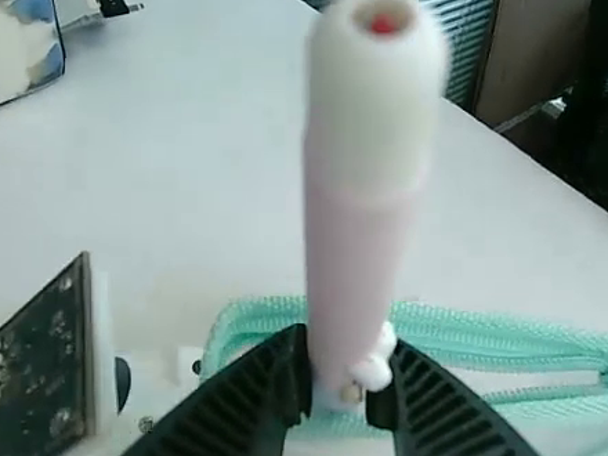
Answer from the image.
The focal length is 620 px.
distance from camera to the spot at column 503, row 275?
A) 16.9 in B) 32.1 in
A) 16.9 in
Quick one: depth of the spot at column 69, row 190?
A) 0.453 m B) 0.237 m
A) 0.453 m
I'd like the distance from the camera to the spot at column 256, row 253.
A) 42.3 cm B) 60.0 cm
A) 42.3 cm
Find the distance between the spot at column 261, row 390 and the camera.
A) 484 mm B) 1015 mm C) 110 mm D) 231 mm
C) 110 mm
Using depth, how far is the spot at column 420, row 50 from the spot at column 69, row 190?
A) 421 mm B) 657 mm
A) 421 mm
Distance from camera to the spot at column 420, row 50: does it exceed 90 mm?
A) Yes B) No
B) No
